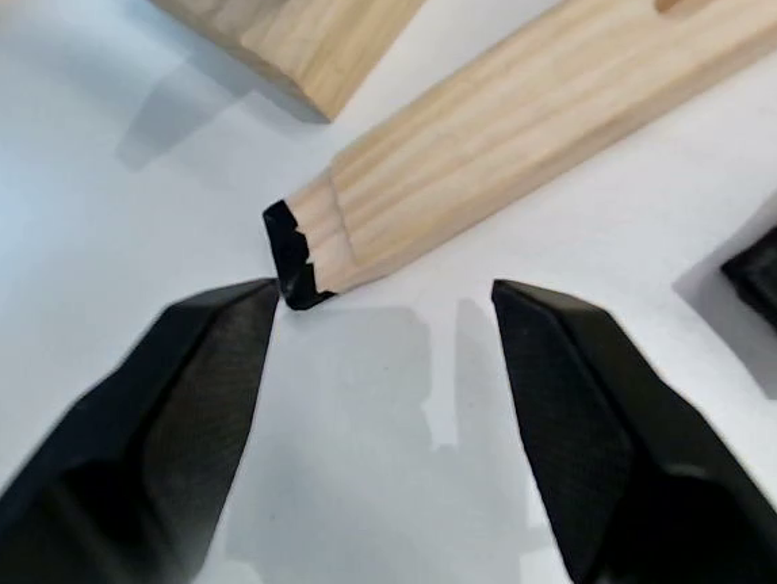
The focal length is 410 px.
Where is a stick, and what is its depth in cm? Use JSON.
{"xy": [672, 22], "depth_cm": 10.0}
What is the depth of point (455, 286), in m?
0.120
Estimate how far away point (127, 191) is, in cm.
17.2
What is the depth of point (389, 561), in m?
0.109
